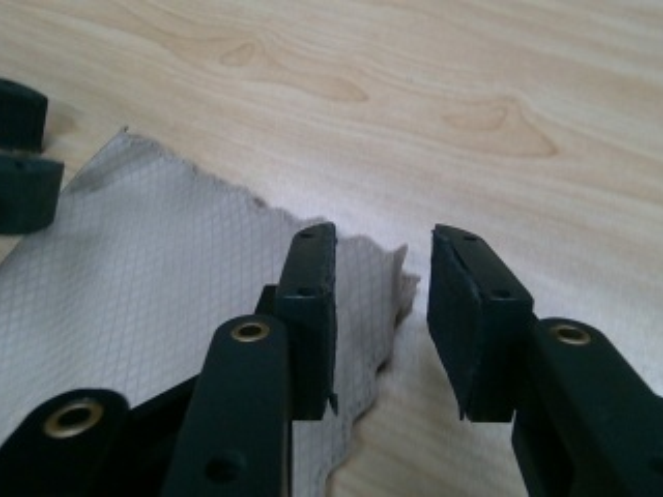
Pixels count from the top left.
Give me the direct distance from the cloth located at x=137, y=272 to the spot at pixel x=170, y=201.
[A] 0.1 inches
[B] 1.0 inches
[C] 0.5 inches
[D] 0.3 inches
B
How far is the spot at pixel x=632, y=214 from me, looking through this camera?
[A] 8.3 inches
[B] 3.1 inches
[C] 5.1 inches
C
what is distance of the spot at pixel x=170, y=201 to the camera
[A] 10.1 inches
[B] 6.0 inches
B
What distance separates the spot at pixel x=595, y=384 from the spot at pixel x=85, y=42?
[A] 8.9 inches
[B] 6.0 inches
A
For this image, determine the depth of the spot at pixel x=442, y=382.
[A] 4.5 inches
[B] 2.1 inches
[C] 0.9 inches
[D] 0.4 inches
A
What's the spatial distance between the spot at pixel x=649, y=152 and the spot at pixel x=632, y=214?
[A] 6.0 inches
[B] 3.3 inches
[C] 1.8 inches
[D] 1.0 inches
D
I want to know how far the cloth located at x=137, y=272 is from the camera.
[A] 5.6 inches
[B] 12.3 inches
[C] 2.6 inches
A
